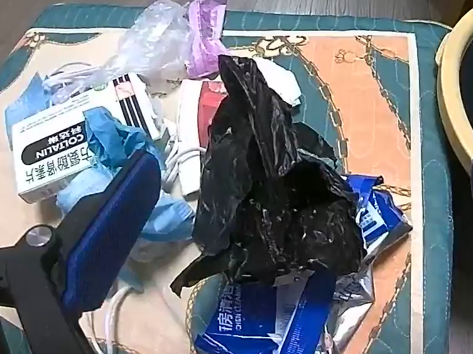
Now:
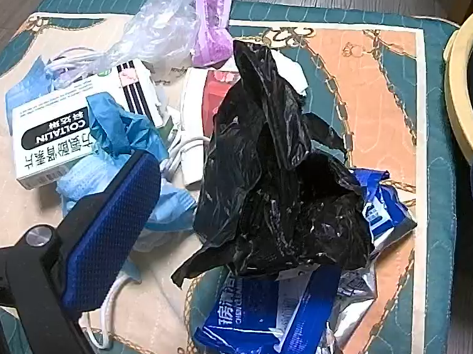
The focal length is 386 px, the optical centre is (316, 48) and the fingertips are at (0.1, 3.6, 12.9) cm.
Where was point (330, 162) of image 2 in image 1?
[322, 170]
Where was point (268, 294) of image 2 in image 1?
[266, 300]
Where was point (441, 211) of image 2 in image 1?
[436, 213]
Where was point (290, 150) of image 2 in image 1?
[277, 160]
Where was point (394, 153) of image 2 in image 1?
[389, 158]
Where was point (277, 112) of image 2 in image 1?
[264, 123]
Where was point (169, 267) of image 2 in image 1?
[169, 276]
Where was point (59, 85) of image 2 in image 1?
[57, 100]
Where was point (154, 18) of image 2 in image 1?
[148, 31]
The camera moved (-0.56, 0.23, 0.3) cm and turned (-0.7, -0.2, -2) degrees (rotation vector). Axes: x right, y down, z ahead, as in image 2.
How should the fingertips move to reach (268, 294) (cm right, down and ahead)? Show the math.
In image 1: (266, 300)
Lens distortion: too large to triangulate
Estimated depth ≈ 18.0 cm
Right of the camera ≈ -2.7 cm
Down from the camera ≈ 13.5 cm
From the fingertips = (right, down, depth) − fingertips = (-2.7, 13.5, 18.0) − (0.1, 3.6, 12.9) = (-2.8, 9.9, 5.1) cm
Between the fingers? no
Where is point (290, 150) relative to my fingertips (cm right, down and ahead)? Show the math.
In image 1: (277, 160)
Lens distortion: too large to triangulate
Estimated depth ≈ 13.2 cm
Right of the camera = (x − centre x) × depth / focal length = (290 − 316) × 13.2 / 386 = -0.9 cm
Down from the camera = (y − centre y) × depth / focal length = (150 − 48) × 13.2 / 386 = 3.5 cm
From the fingertips = (right, down, depth) − fingertips = (-0.9, 3.5, 13.2) − (0.1, 3.6, 12.9) = (-1.0, -0.1, 0.3) cm
Between the fingers? yes
